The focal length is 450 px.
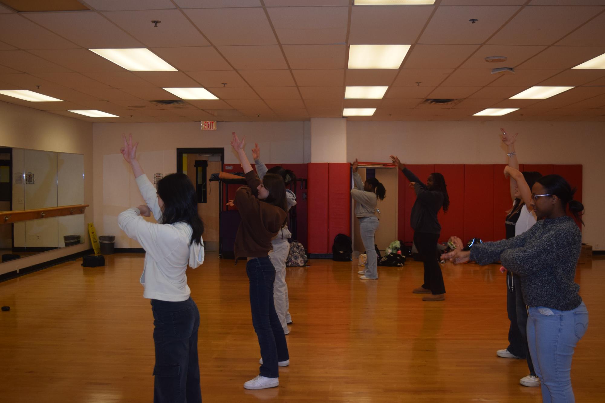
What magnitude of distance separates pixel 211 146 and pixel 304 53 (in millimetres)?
6178

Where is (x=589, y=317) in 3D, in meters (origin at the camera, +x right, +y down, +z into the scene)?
(3.54, 1.42, 5.54)

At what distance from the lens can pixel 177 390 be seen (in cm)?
246

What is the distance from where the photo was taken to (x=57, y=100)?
26.2ft

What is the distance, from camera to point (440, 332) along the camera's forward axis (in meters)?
4.96

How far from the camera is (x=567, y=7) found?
12.3 feet

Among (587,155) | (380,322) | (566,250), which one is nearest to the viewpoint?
(566,250)

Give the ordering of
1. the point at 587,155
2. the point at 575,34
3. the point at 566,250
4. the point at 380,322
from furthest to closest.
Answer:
1. the point at 587,155
2. the point at 380,322
3. the point at 575,34
4. the point at 566,250

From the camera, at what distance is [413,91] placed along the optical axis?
23.6 feet

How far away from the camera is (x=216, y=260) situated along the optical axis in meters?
9.80

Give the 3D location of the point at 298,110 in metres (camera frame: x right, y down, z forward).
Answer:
(-0.08, -1.84, 9.08)

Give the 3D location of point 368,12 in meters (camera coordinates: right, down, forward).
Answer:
(0.57, -1.64, 3.90)

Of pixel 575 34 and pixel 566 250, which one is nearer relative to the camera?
pixel 566 250

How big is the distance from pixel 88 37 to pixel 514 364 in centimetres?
519

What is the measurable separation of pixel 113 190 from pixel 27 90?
13.7 ft

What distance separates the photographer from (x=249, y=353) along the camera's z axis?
4.28 m

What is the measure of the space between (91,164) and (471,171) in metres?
9.03

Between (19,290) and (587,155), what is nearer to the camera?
(19,290)

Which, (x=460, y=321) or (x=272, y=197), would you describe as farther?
(x=460, y=321)

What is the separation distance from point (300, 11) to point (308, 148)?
22.8 feet

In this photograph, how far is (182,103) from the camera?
8.35 metres

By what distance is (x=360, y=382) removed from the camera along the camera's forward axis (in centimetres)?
367

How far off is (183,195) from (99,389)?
6.73ft
